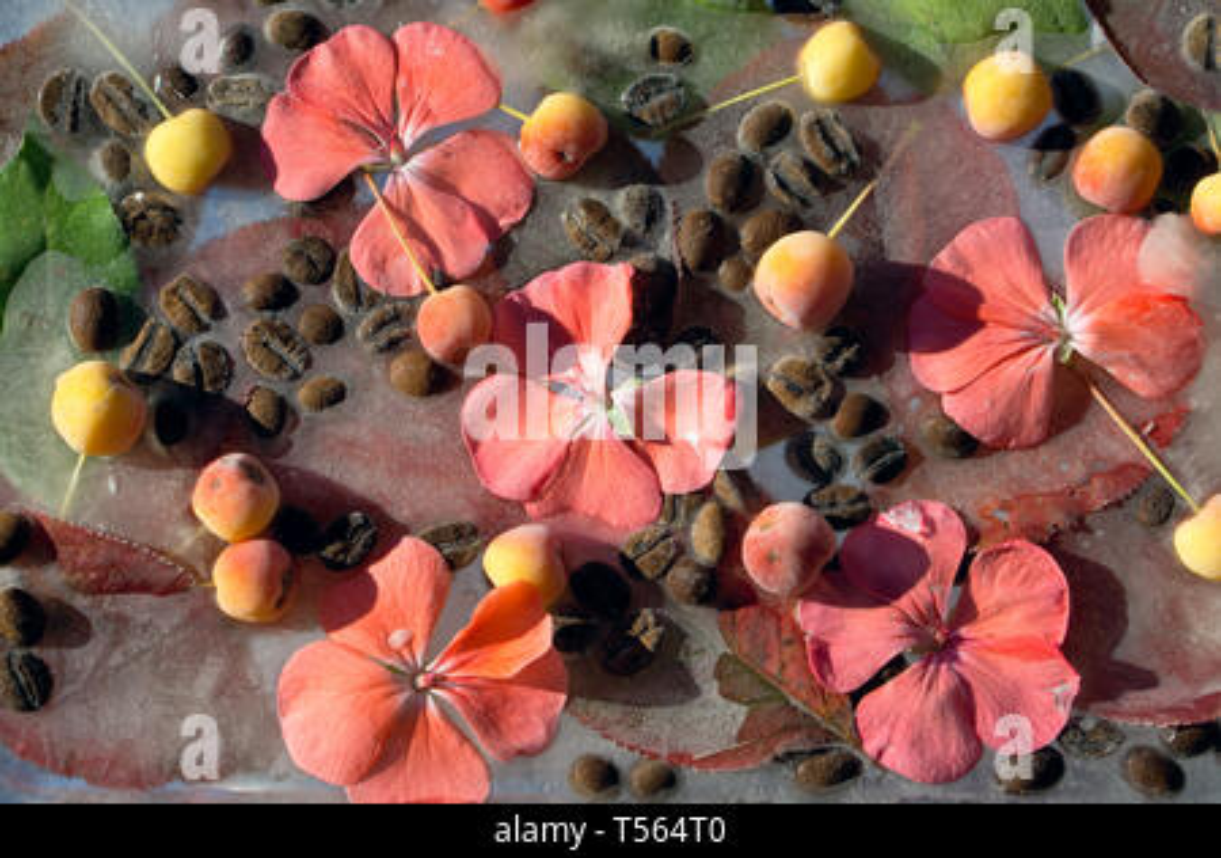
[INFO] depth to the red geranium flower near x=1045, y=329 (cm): 30.5
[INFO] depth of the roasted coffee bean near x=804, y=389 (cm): 30.7
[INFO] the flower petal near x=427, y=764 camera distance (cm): 30.3
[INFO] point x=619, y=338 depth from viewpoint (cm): 30.3
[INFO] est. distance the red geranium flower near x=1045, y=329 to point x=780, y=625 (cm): 5.8
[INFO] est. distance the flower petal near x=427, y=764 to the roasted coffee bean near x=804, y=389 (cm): 7.7
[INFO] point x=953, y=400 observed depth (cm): 30.5
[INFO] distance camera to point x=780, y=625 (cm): 30.6
